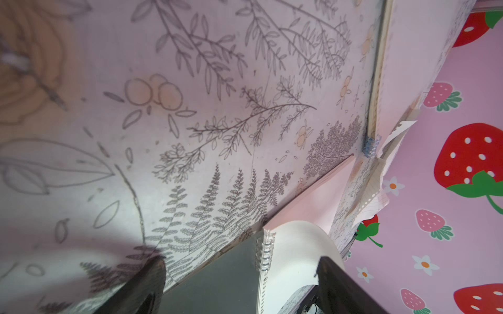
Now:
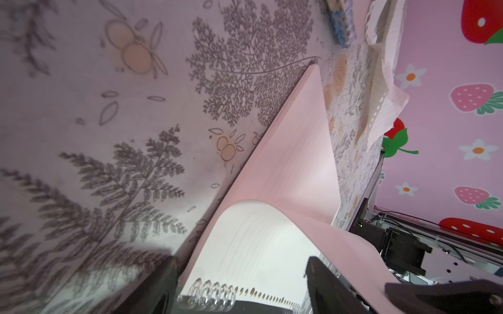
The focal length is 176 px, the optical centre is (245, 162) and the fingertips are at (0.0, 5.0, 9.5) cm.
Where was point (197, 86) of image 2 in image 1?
[307, 156]
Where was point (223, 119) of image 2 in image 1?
[306, 175]
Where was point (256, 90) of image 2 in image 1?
[322, 165]
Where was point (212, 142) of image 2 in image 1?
[297, 184]
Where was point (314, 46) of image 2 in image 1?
[352, 150]
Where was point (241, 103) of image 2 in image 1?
[314, 170]
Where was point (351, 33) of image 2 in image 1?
[374, 151]
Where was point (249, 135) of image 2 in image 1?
[306, 185]
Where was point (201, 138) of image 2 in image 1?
[295, 181]
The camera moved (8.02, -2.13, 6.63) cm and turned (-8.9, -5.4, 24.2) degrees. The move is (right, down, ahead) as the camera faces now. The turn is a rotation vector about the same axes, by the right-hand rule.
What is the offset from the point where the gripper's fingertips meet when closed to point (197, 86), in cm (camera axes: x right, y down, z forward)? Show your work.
Match in image 1: (307, 156)
Lens distortion: small
Without the rotation = (307, 156) rotated by (8.9, 5.4, -24.2) degrees = (314, 98)
Shift in x = 314 - 197 = 117 px
Pixels from centre = 314 - 245 = 69 px
Depth = (focal length × move right - pixels from centre × move ahead) / shift = (176 × 8.02 - 69 × 6.63) / 117 = (1411.52 - 457.47) / 117 = 954.05 / 117 = 8.2 cm
Right of the camera ≈ -2.2 cm
Down from the camera ≈ -3.3 cm
Offset = (right, down, depth) - fingertips = (-2.2, -3.3, 8.2) - (0.0, 5.0, 9.5) = (-2.2, -8.3, -1.3) cm
Between the fingers? no
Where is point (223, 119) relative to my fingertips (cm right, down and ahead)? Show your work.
Match in image 1: (306, 175)
Lens distortion: small
Without the rotation = (306, 175) rotated by (8.9, 5.4, -24.2) degrees = (320, 117)
Shift in x = 320 - 223 = 97 px
Pixels from centre = 320 - 245 = 75 px
Depth = (focal length × move right - pixels from centre × move ahead) / shift = (176 × 8.02 - 75 × 6.63) / 97 = (1411.52 - 497.25) / 97 = 914.27 / 97 = 9.4 cm
Right of the camera = (x - centre x) × depth / focal length = (223 - 245) × 9.4 / 176 = -1.2 cm
Down from the camera = (y - centre y) × depth / focal length = (119 - 162) × 9.4 / 176 = -2.3 cm
Offset = (right, down, depth) - fingertips = (-1.2, -2.3, 9.4) - (0.0, 5.0, 9.5) = (-1.2, -7.3, -0.1) cm
Between the fingers? no
